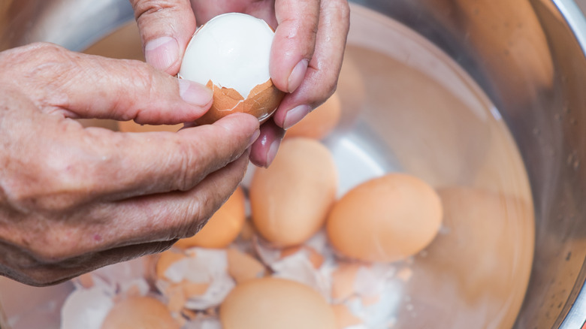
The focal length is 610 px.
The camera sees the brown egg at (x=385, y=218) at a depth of 292 millimeters.
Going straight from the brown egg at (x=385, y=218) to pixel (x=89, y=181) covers 160 millimeters.
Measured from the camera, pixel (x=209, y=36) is 210 millimeters away.
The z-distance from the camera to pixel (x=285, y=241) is 309 millimeters.
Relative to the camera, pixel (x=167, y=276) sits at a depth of 301 millimeters.
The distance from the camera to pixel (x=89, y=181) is 170 millimeters.
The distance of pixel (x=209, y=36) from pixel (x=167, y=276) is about 138 millimeters.
